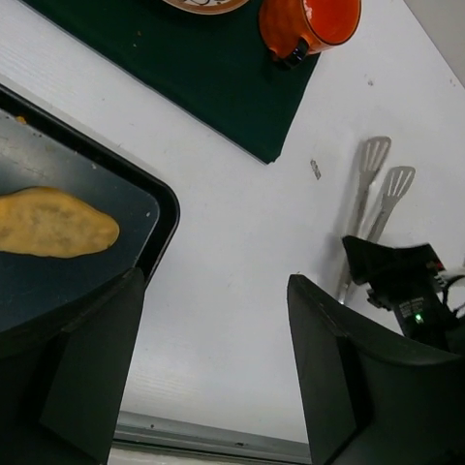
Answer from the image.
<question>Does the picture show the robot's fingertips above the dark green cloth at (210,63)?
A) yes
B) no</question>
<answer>B</answer>
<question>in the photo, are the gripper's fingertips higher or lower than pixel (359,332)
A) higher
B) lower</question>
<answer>A</answer>
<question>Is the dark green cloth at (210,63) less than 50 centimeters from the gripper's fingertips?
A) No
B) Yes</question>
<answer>B</answer>
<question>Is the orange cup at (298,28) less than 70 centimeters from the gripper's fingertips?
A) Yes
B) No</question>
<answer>A</answer>
